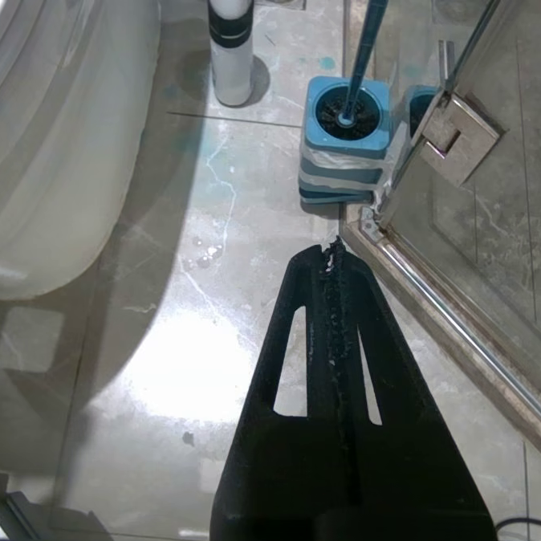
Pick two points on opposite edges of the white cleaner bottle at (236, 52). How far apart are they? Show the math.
Actual size ≈ 5.6 cm
Edge pixels: (211, 52), (252, 52)
Size in pixels = 252 - 211 = 41 px
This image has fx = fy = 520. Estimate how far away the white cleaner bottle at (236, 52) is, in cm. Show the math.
Depth = focal length × actual size / size in pixels = 520 × 5.6 / 41 = 71.0 cm
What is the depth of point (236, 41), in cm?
68.1
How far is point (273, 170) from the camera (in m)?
0.776
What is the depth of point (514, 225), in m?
0.533
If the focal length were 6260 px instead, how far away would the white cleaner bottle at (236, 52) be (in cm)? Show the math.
Depth = focal length × actual size / size in pixels = 6260 × 5.6 / 41 = 855.0 cm
